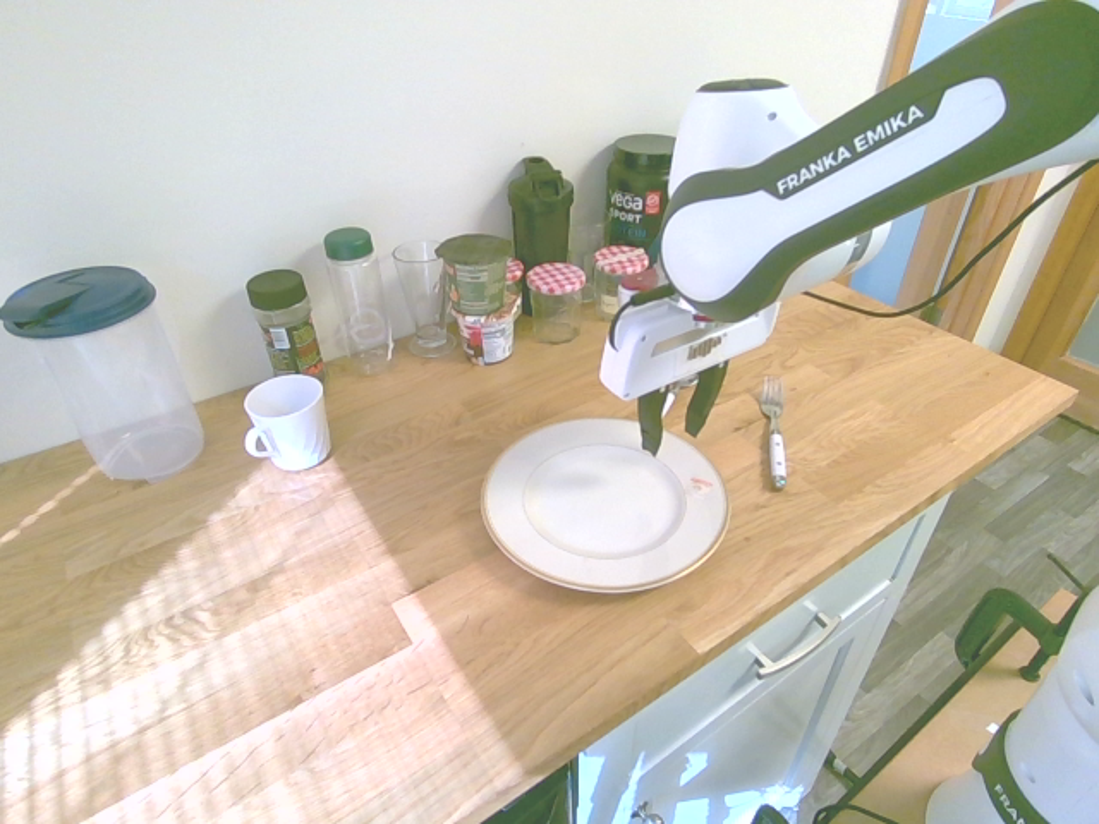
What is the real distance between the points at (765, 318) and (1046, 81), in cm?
37.2
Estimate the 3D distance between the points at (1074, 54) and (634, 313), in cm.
32.8
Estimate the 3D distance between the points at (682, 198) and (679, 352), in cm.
19.3
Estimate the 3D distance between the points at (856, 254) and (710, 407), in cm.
26.2
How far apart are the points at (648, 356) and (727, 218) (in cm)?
19.0
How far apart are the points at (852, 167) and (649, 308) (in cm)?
23.7
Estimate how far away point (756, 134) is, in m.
0.48
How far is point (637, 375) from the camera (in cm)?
58.8
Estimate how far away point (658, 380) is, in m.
0.61
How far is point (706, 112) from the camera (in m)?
0.49
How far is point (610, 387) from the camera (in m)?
0.60
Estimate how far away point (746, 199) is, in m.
0.40
